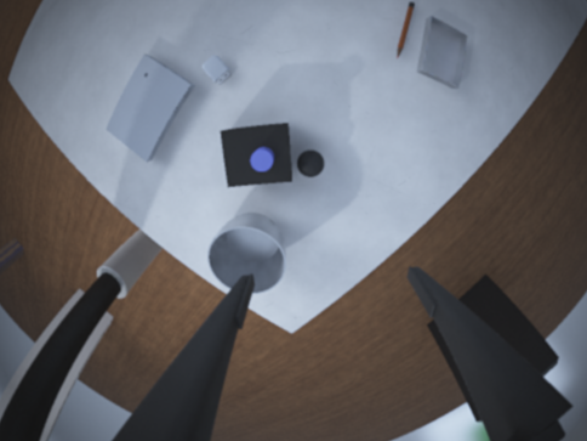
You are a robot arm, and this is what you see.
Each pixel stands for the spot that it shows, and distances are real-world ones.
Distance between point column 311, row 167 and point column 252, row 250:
18 centimetres
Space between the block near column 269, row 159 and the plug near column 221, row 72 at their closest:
7 centimetres
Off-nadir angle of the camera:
24°
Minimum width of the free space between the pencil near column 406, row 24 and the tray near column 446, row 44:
3 centimetres
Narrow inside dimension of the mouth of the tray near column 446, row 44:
7 centimetres
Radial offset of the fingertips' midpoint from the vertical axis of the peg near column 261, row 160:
6 centimetres
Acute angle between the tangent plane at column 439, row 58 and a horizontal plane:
0°
